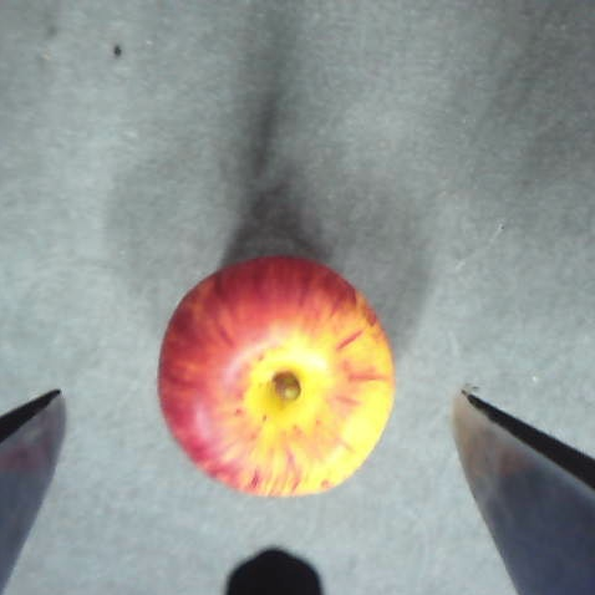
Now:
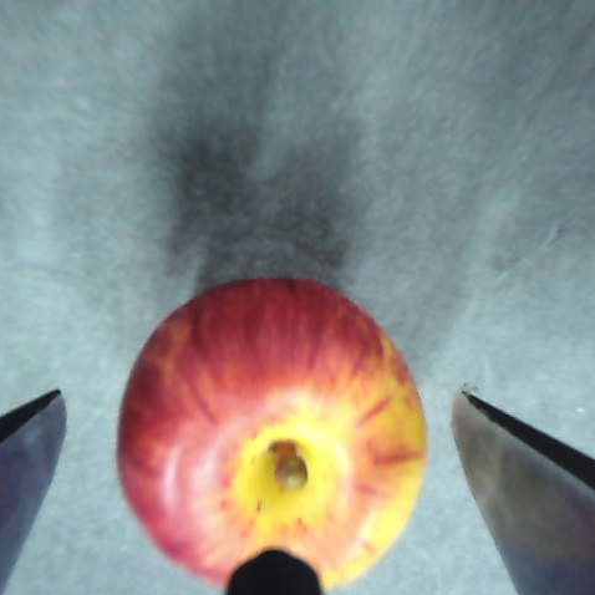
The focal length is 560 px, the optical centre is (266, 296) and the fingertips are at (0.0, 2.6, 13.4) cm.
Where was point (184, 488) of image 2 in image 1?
[209, 397]
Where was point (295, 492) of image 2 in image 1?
[292, 406]
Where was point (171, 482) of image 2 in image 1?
[198, 392]
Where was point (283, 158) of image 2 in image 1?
[283, 173]
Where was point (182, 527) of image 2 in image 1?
[206, 427]
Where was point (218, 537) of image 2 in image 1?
[234, 437]
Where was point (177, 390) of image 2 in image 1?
[204, 323]
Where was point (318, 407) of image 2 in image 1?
[306, 336]
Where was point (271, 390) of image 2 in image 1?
[272, 323]
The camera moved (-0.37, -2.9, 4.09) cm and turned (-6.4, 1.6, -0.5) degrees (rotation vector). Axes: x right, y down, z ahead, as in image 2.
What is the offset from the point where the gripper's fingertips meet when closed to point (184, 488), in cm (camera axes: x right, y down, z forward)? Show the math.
In image 1: (209, 397)
Lens distortion: small
Corrected for the turn = (209, 397) rotated by (6.4, -1.6, 0.5) degrees = (193, 333)
Shift in y = 333 − 488 = -155 px
Pixels from centre = 333 − 296 = 37 px
Depth = (focal length × move down − pixels from centre × move ahead) ÷ shift = (560 × (-2.9) − 37 × 4.09) ÷ (-155) = (-1624 − 151.33) ÷ (-155) = -1775.33 ÷ (-155) = 11.5 cm
Right of the camera = (x − centre x) × depth ÷ focal length = (184 − 266) × 11.5 ÷ 560 = -1.7 cm
Down from the camera = (y − centre y) × depth ÷ focal length = (488 − 296) × 11.5 ÷ 560 = 3.9 cm
Offset = (right, down, depth) − fingertips = (-1.7, 3.9, 11.5) − (0.0, 2.6, 13.4) = (-1.7, 1.3, -1.9) cm
If I closed now, would that point be between the fingertips? yes
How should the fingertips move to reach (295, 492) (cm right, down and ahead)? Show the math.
In image 1: (292, 406)
Lens distortion: small
Corrected for the turn = (292, 406) rotated by (6.4, -1.6, 0.5) degrees = (275, 342)
Shift in y = 342 − 492 = -150 px
Pixels from centre = 342 − 296 = 46 px
Depth = (focal length × move down − pixels from centre × move ahead) ÷ shift = (560 × (-2.9) − 46 × 4.09) ÷ (-150) = (-1624 − 188.14) ÷ (-150) = -1812.14 ÷ (-150) = 12.1 cm
Right of the camera = (x − centre x) × depth ÷ focal length = (295 − 266) × 12.1 ÷ 560 = 0.6 cm
Down from the camera = (y − centre y) × depth ÷ focal length = (492 − 296) × 12.1 ÷ 560 = 4.2 cm
Offset = (right, down, depth) − fingertips = (0.6, 4.2, 12.1) − (0.0, 2.6, 13.4) = (0.6, 1.6, -1.3) cm
If I closed now, would that point be between the fingertips? maybe
